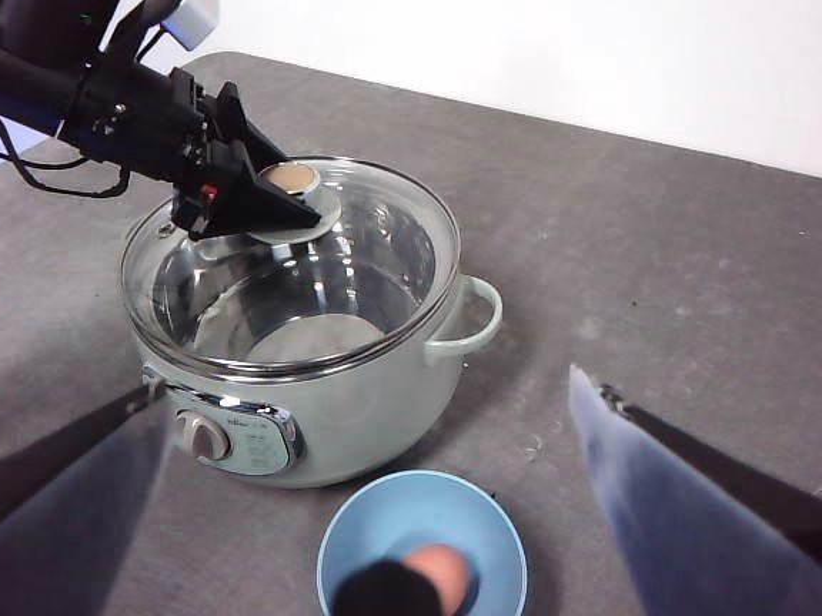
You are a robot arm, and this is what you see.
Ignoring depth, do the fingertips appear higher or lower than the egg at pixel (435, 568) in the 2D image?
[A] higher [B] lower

A

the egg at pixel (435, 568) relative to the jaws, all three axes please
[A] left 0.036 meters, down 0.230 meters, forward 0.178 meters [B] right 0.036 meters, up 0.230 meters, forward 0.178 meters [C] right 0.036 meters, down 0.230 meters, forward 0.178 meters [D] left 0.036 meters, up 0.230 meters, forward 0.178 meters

C

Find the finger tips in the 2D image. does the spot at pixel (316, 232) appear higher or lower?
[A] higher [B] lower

A

